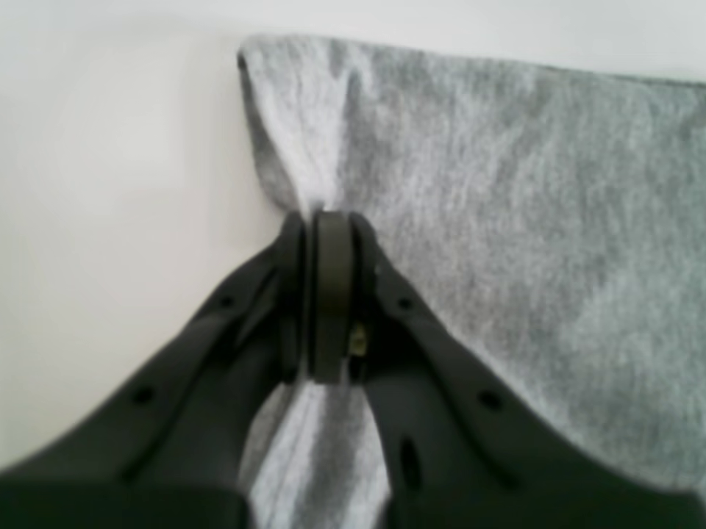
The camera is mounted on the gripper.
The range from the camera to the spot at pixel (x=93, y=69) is 0.123 metres.
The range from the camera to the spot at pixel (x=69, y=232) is 0.116 metres.
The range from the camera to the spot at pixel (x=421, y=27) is 0.135 metres.
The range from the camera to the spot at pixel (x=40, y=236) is 0.115 metres.
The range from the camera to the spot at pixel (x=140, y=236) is 0.117 metres.
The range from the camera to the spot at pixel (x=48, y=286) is 0.113 metres.
